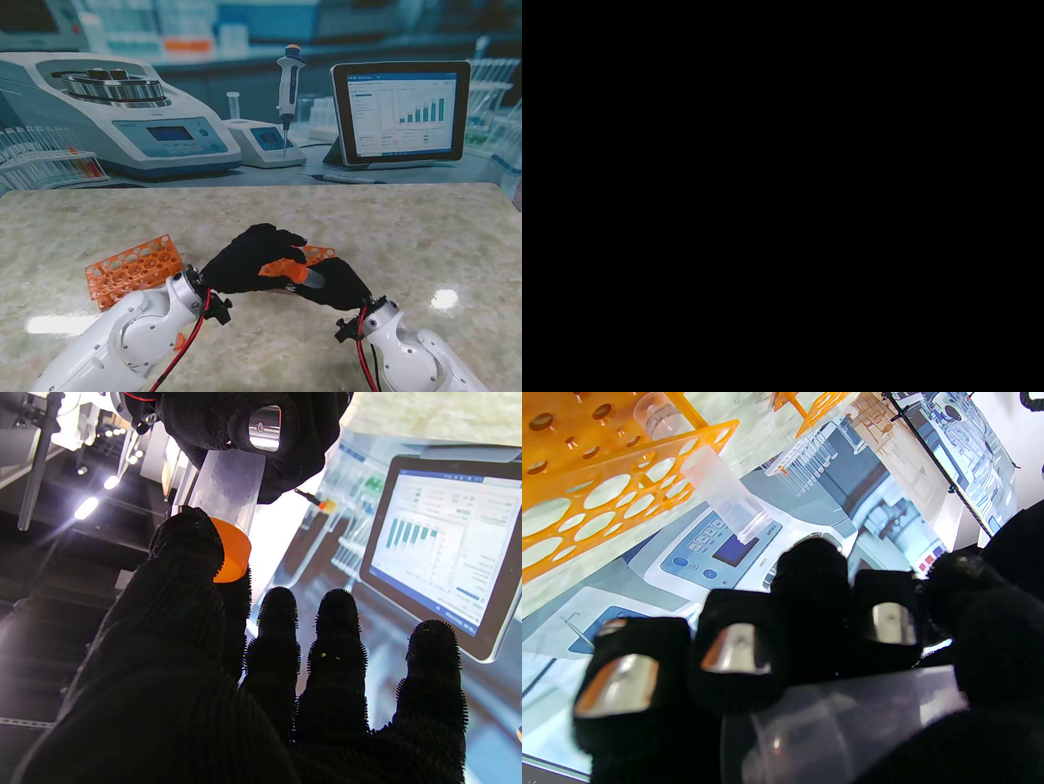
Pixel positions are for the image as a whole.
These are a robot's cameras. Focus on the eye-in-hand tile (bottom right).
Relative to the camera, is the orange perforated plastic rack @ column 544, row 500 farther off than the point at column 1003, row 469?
no
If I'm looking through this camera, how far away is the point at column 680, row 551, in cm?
69.6 cm
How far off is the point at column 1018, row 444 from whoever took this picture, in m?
2.703 m
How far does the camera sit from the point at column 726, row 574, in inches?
29.0 in
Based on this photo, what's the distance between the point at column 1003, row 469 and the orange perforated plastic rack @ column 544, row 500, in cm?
284.3 cm
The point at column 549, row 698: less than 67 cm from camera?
yes
